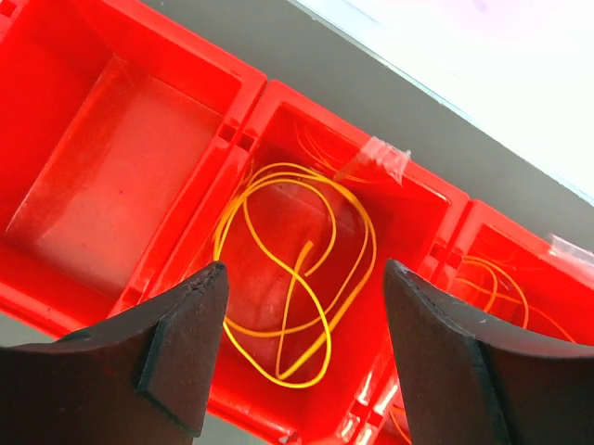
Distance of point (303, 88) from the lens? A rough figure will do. 26 cm
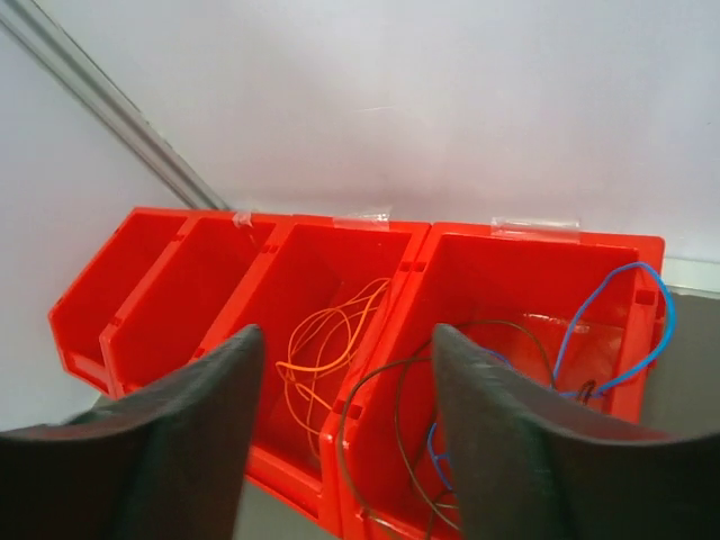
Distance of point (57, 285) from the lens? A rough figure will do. 47 cm
